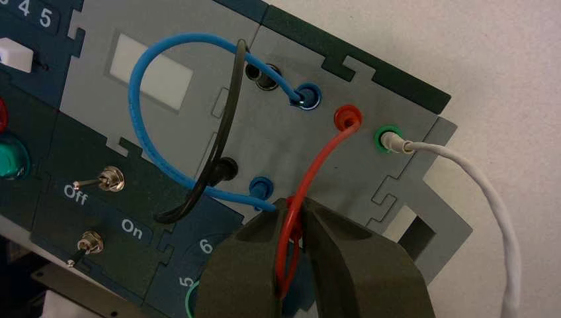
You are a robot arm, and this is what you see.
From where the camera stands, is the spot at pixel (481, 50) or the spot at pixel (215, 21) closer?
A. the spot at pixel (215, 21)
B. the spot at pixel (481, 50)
A
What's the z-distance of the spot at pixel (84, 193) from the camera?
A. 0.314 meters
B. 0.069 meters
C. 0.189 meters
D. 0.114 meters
C
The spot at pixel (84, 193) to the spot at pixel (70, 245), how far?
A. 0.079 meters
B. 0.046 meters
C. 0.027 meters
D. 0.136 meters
B
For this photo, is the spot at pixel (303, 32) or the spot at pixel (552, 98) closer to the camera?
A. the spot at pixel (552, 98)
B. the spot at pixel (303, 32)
B
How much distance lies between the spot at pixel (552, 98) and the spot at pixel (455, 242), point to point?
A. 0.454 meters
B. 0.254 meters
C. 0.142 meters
C
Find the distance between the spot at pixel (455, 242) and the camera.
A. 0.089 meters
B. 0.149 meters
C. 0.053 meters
B
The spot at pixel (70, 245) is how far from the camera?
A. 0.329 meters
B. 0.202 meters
B
